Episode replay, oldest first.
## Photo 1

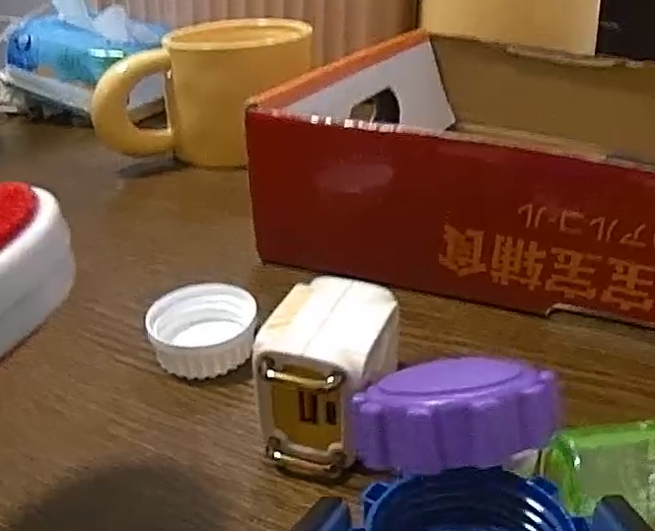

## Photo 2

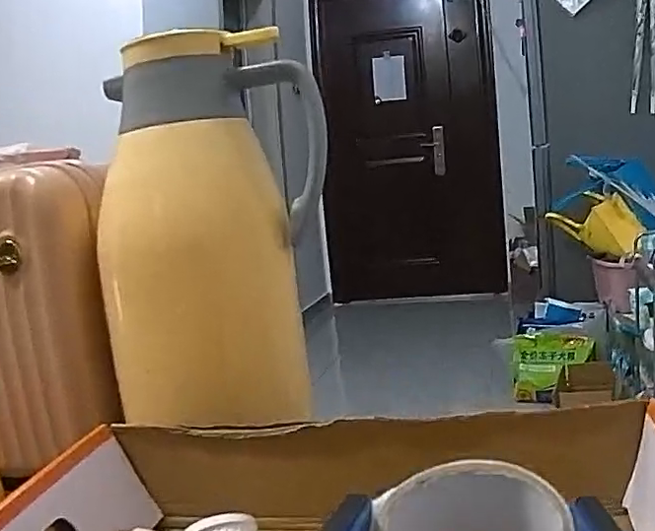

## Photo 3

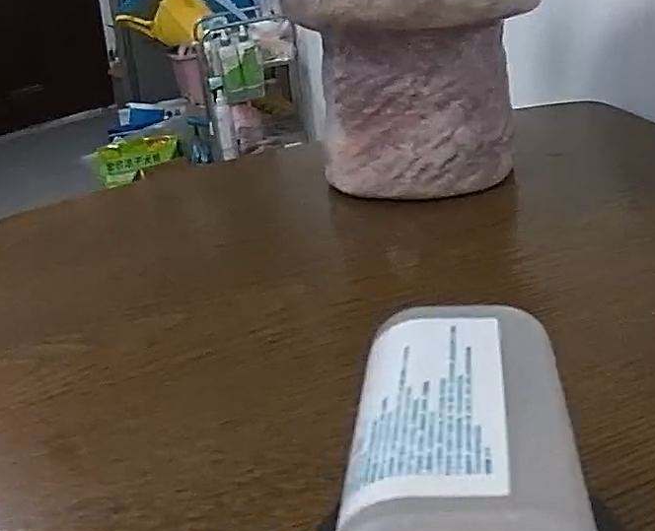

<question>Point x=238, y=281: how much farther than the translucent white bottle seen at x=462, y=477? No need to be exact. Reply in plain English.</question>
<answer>Estimated 234 mm.</answer>
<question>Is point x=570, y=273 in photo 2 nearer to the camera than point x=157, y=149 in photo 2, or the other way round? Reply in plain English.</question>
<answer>Point x=157, y=149 in photo 2 is closer.</answer>
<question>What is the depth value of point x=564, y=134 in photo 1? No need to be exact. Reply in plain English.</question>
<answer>467 mm or so.</answer>
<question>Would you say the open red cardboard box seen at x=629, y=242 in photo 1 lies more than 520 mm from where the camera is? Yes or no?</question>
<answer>No.</answer>
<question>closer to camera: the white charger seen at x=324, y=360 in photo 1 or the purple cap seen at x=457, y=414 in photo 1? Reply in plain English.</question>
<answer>Going with the purple cap.</answer>
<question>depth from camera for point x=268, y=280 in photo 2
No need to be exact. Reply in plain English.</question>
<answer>The depth is 491 mm.</answer>
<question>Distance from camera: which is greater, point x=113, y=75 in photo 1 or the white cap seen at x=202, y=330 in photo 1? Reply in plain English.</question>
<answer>It would be point x=113, y=75 in photo 1.</answer>
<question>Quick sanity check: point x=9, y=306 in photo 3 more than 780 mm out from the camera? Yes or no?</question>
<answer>No.</answer>
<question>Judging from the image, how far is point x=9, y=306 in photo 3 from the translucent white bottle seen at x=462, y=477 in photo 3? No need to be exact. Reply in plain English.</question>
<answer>About 309 mm apart.</answer>
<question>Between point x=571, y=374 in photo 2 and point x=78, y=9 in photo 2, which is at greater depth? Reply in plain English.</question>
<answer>The more distant is point x=78, y=9 in photo 2.</answer>
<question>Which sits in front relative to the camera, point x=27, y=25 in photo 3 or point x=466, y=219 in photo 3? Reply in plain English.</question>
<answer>Point x=466, y=219 in photo 3.</answer>
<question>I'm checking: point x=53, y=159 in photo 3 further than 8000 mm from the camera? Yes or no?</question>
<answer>No.</answer>
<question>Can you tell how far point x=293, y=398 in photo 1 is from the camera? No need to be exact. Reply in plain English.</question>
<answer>That's 203 mm.</answer>
